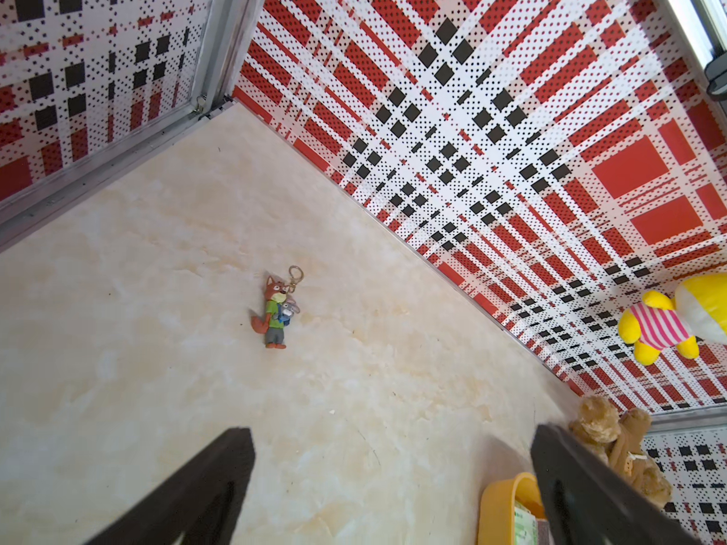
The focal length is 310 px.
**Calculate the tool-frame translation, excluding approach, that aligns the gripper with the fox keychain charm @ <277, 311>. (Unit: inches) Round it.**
Left: 5 in; down: 5 in

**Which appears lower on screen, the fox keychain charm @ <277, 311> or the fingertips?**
The fingertips

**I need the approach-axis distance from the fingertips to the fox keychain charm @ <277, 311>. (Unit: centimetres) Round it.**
24 cm

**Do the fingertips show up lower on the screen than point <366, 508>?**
No

